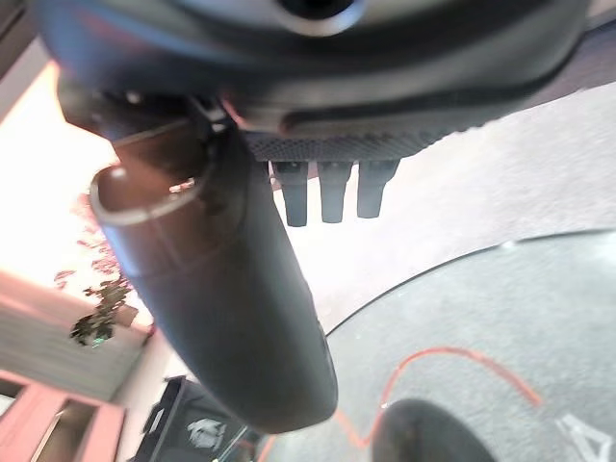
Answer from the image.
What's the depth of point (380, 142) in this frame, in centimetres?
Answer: 6.2 centimetres
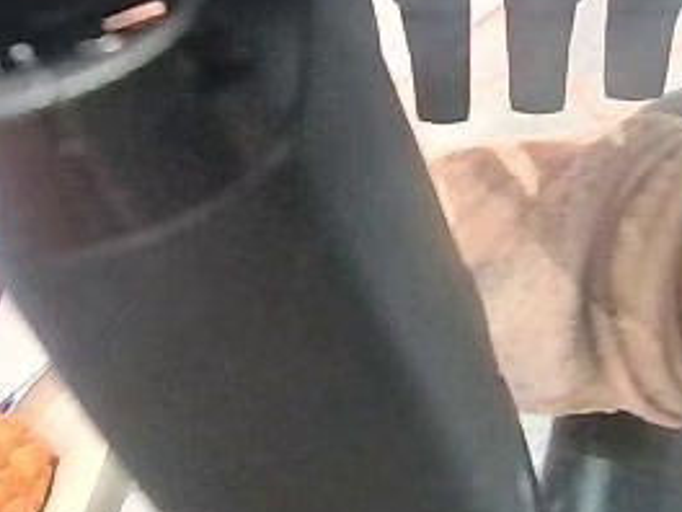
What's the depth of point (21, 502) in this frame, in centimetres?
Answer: 40.7 centimetres
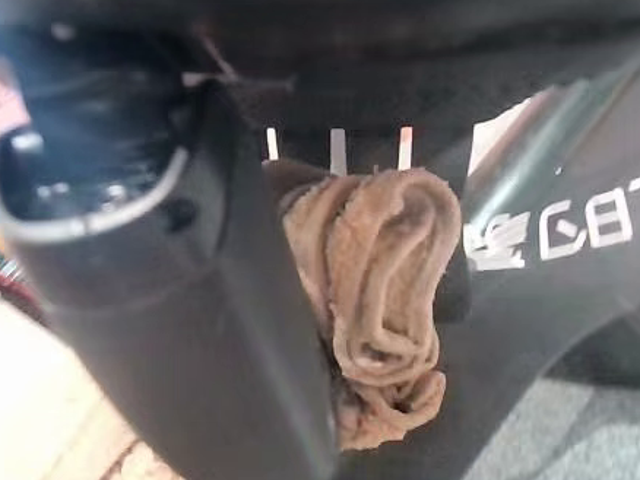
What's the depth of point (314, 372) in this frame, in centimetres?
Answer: 7.3 centimetres
